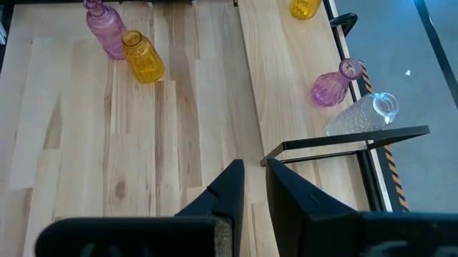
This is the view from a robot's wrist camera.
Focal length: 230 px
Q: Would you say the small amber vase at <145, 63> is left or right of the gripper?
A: Easy: left.
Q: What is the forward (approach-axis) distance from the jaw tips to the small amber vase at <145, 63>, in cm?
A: Something like 36.1 cm.
